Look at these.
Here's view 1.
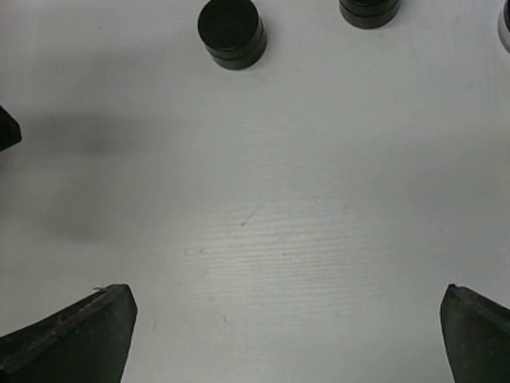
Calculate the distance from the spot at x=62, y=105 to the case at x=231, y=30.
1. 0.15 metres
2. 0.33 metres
1
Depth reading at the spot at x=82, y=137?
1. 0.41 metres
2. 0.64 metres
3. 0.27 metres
1
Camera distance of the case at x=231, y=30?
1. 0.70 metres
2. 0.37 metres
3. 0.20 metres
2
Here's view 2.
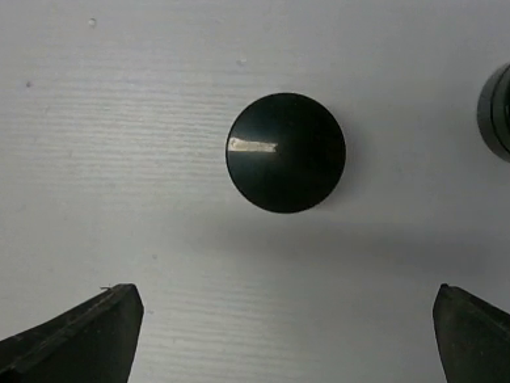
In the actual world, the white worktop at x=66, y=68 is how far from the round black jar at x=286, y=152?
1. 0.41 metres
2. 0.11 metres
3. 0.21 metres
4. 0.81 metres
2
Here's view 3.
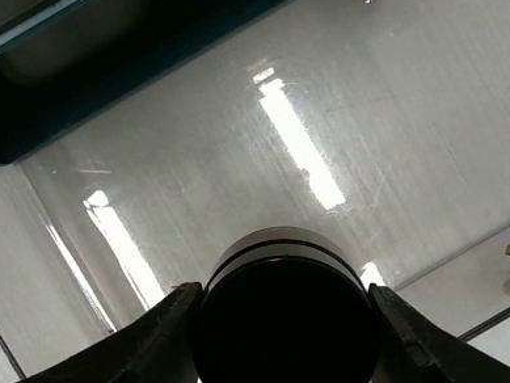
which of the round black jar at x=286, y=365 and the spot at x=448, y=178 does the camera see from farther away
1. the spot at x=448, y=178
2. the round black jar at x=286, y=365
1
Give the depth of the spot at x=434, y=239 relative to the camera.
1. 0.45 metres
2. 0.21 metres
2
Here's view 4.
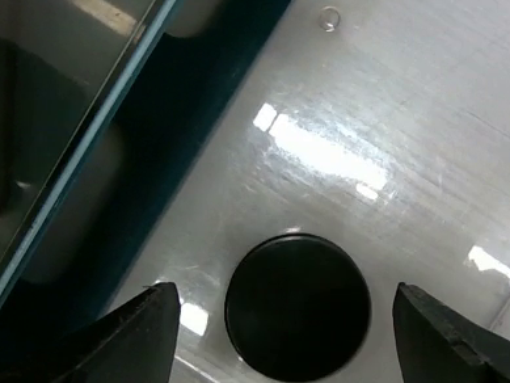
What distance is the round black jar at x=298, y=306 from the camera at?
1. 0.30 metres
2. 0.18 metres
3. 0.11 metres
2
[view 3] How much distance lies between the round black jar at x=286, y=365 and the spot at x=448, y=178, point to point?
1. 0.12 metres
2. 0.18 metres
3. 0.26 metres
1
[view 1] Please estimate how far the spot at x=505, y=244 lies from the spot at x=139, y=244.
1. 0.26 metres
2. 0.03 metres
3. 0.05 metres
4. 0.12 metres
1
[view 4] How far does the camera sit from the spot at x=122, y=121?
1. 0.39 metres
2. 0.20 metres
2
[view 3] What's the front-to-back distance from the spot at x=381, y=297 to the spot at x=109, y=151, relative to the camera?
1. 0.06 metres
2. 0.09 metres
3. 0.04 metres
2
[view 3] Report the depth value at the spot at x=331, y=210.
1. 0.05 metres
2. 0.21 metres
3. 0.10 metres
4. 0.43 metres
2
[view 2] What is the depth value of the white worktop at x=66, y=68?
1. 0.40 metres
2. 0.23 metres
2
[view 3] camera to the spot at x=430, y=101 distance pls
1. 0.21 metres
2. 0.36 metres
1
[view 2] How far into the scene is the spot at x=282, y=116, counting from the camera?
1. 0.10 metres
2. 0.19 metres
2
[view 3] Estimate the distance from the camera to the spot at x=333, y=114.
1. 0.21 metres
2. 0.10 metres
1
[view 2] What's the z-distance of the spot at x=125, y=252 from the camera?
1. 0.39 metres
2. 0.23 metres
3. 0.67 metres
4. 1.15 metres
2
